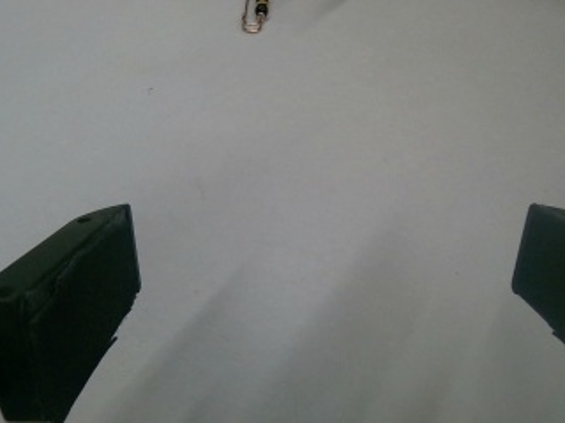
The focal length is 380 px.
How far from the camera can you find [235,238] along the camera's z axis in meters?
0.14

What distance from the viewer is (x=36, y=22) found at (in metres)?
0.21

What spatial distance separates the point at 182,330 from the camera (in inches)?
4.81

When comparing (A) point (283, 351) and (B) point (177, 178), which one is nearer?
(A) point (283, 351)

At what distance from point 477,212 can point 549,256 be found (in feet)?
0.23

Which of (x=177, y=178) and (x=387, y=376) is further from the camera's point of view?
(x=177, y=178)

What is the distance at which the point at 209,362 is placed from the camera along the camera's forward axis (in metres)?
0.12

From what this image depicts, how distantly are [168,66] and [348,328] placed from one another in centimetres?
15.5

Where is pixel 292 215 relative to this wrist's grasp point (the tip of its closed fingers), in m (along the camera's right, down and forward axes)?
(-0.007, 0.000, 0.035)

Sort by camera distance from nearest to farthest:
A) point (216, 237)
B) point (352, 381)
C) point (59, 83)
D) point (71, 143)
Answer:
point (352, 381), point (216, 237), point (71, 143), point (59, 83)

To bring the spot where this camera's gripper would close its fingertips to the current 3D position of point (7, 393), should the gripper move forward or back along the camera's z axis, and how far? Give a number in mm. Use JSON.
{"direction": "back", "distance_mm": 54}

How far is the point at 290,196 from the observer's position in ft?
0.50

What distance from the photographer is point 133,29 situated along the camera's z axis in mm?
212

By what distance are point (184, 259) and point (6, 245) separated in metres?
0.06

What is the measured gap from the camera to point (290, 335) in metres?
0.12

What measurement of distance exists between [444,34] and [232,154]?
0.15m

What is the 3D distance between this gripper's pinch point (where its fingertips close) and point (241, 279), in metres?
0.04

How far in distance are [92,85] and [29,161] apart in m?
0.05

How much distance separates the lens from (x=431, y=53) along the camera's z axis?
8.19 inches

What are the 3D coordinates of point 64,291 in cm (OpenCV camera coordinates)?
(-3.6, 1.3, 6.3)

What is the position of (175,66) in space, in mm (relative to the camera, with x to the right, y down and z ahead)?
(-54, -74, 195)

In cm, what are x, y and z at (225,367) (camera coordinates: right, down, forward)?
(-1.7, 4.8, 11.7)

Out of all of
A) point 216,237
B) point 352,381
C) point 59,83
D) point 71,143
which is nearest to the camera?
point 352,381

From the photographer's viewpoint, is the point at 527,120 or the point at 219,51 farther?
the point at 219,51

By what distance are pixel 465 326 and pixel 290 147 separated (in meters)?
0.10

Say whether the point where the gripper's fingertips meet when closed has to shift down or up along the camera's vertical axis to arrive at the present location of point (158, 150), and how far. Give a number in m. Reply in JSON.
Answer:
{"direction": "up", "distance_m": 0.028}

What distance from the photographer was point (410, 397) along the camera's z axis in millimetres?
114
